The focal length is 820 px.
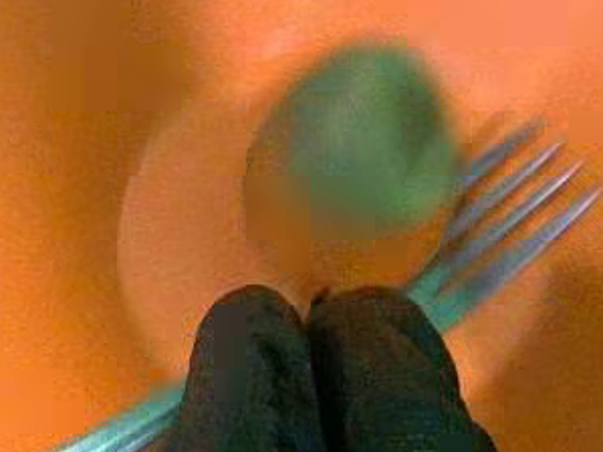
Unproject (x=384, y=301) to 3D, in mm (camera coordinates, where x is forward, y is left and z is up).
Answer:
(89, -9, -8)

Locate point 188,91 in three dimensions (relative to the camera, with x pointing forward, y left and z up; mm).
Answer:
(177, 25, 29)

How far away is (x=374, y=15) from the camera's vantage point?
0.171 meters

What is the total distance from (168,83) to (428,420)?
4.84 inches

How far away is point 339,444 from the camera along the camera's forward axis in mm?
69

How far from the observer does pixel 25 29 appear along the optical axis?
155 mm

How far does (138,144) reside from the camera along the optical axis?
6.83 inches

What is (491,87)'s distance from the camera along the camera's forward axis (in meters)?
0.163

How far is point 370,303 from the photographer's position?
8.9cm

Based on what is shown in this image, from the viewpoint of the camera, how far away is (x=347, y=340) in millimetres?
81

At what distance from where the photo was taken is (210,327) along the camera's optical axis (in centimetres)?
8.8

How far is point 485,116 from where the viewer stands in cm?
16.2

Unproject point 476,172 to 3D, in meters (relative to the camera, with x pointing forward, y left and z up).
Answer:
(0.157, -0.033, 0.010)
